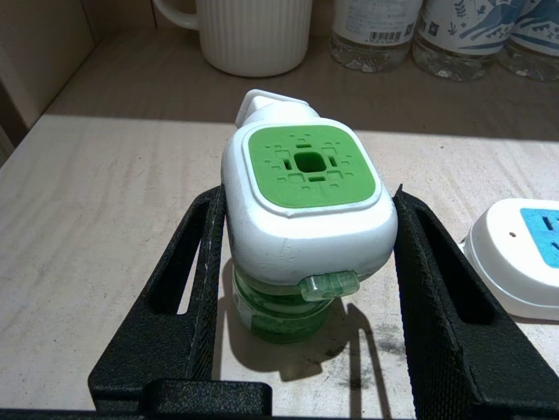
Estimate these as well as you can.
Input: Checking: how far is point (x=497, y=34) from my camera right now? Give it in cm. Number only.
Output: 28.2
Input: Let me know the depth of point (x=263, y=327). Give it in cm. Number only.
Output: 14.4
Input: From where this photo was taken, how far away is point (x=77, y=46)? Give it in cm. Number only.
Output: 30.2
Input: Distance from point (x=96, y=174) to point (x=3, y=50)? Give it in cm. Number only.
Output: 9.3
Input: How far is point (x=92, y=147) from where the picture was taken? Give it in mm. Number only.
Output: 238
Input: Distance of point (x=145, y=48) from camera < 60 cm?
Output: yes
